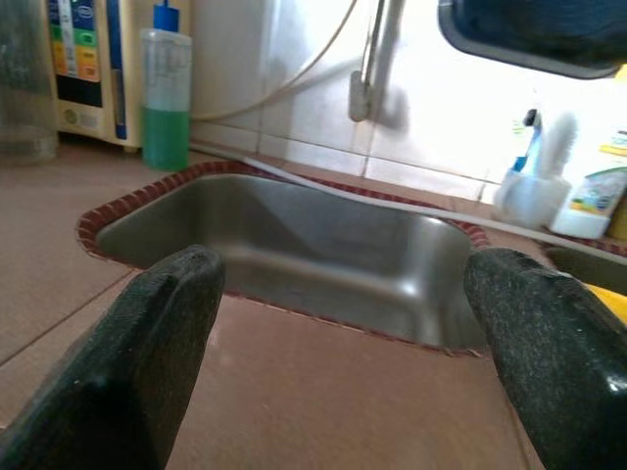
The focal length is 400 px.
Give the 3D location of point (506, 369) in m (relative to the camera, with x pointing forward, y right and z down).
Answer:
(0.084, 0.041, 0.029)

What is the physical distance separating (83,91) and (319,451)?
0.538 m

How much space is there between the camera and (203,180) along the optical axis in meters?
0.575

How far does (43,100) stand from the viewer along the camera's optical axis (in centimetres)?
46.7

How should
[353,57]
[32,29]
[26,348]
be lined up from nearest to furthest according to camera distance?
[26,348]
[32,29]
[353,57]

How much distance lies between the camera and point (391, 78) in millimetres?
598

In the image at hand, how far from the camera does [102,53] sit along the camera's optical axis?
491 millimetres

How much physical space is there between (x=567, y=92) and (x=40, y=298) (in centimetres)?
66.2

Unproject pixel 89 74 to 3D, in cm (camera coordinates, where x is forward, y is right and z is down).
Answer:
(50.7, -29.4, -20.7)

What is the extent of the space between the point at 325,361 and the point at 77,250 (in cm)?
22.8

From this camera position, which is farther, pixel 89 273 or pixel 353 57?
pixel 353 57

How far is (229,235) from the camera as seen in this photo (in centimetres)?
63.6

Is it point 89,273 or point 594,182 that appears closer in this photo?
point 89,273

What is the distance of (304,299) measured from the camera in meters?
0.590

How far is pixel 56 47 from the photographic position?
50.3 centimetres

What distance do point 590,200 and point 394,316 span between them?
12.16 inches

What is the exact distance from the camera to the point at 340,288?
0.621m

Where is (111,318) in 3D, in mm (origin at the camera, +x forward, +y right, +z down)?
(64, -34, 14)

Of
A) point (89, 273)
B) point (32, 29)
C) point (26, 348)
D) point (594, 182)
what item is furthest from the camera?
point (594, 182)

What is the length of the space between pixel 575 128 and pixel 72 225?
0.628 m

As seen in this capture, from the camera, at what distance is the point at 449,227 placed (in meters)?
0.547

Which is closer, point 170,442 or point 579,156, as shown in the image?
point 170,442

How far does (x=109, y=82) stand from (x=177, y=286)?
0.534 meters
